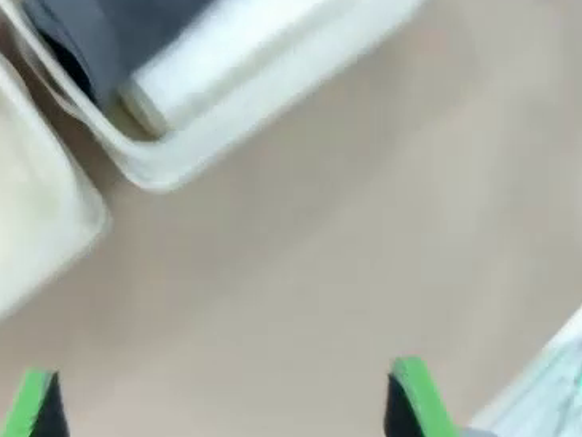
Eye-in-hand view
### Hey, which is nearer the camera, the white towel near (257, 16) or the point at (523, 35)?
The white towel near (257, 16).

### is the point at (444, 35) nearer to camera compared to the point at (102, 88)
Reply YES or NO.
NO.

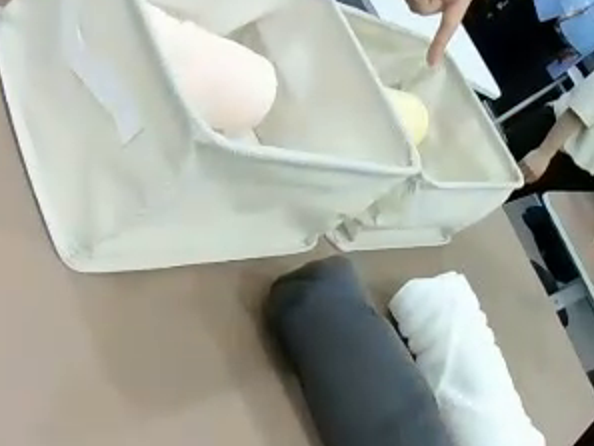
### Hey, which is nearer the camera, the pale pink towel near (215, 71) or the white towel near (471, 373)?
The pale pink towel.

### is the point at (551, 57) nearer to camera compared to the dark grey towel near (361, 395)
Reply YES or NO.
NO.

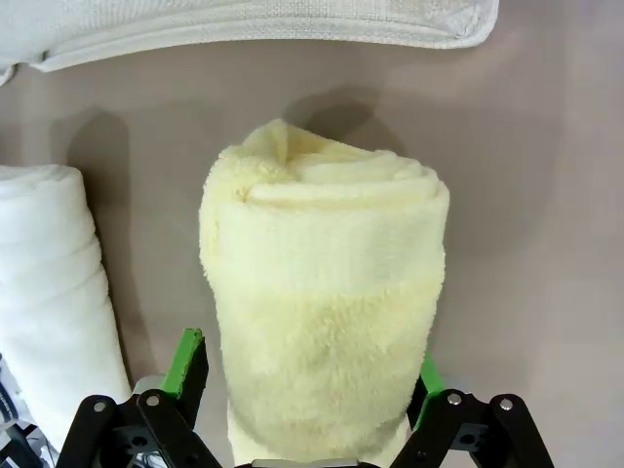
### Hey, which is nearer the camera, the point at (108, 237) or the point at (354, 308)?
The point at (354, 308).

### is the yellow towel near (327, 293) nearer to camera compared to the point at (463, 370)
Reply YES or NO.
YES.

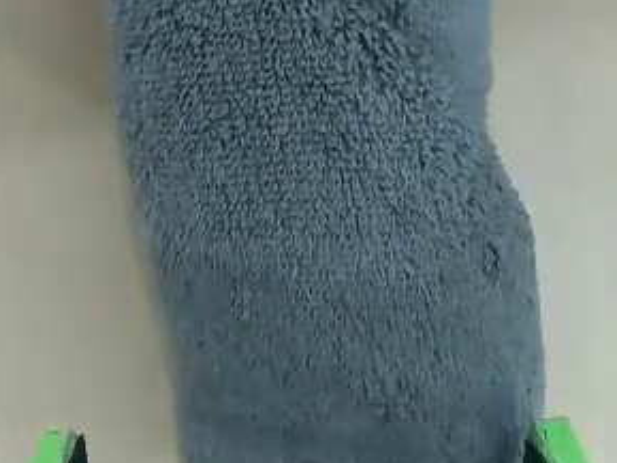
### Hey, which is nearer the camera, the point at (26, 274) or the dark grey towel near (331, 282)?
The dark grey towel near (331, 282).

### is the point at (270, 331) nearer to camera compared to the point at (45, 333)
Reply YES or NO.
YES.

